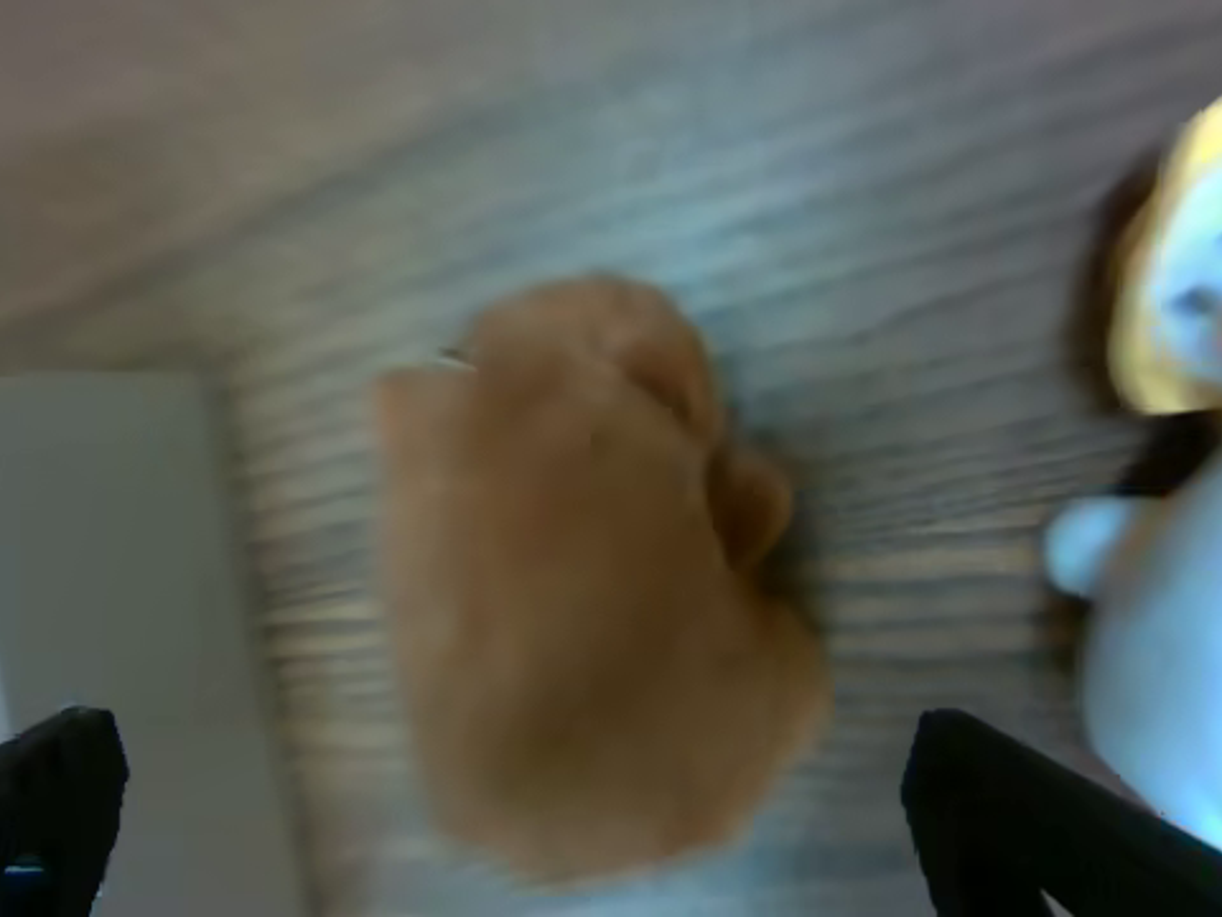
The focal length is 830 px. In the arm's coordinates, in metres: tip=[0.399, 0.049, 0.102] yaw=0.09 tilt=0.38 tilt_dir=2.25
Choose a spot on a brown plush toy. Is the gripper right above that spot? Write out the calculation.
Brown plush toy: at (586, 599)
Going straight down, the gripper lands at: (545, 664)
Gap right in the image ≈ 0.006 m
Gap up in the image ≈ 0.010 m
Image right, in the arm's axes = (cos(yaw), sin(yaw)) = (cos(0.09), sin(0.09)) = (0.996, 0.090)
Image up, in the arm's axes = (-sin(yaw), cos(yaw)) = (-0.090, 0.996)
Move = gap right × image right + gap up × image up = 0.006 × (0.996, 0.090) + 0.010 × (-0.090, 0.996) = (0.005, 0.011) m
Target = tip + move = (0.399, 0.049) + (0.005, 0.011) = (0.404, 0.060) m
Length of the move = √(0.005² + 0.011²) = 0.012 m
Lined up (within 0.02 m)? 0.012 < 0.02, so yes
